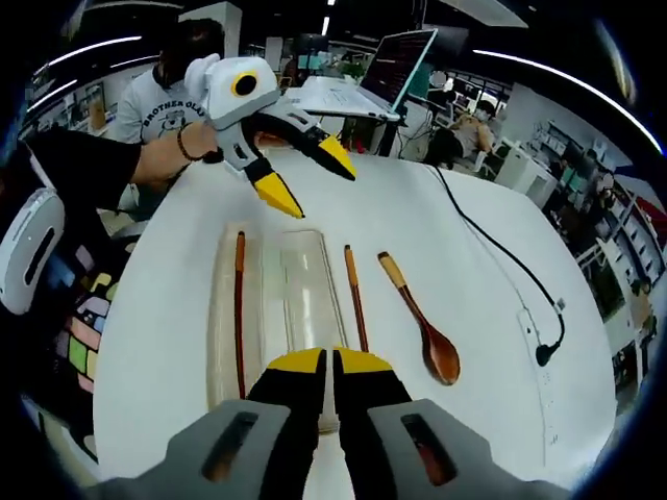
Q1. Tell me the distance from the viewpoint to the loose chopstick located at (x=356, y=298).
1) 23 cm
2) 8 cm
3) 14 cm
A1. 1) 23 cm

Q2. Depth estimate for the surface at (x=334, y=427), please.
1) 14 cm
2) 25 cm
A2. 1) 14 cm

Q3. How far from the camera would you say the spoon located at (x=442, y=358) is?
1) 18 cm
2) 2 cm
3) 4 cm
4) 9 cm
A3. 1) 18 cm

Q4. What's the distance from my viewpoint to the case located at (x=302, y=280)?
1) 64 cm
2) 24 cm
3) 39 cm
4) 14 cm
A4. 2) 24 cm

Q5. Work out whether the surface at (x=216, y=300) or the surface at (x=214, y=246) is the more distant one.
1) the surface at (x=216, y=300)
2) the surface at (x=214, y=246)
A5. 2) the surface at (x=214, y=246)

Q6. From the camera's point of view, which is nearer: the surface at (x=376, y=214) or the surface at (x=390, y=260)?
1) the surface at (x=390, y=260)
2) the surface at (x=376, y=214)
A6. 1) the surface at (x=390, y=260)

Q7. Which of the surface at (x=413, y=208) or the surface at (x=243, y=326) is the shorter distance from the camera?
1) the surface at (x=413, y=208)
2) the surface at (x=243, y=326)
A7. 2) the surface at (x=243, y=326)

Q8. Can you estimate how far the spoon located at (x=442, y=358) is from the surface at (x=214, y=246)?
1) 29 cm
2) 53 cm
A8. 1) 29 cm

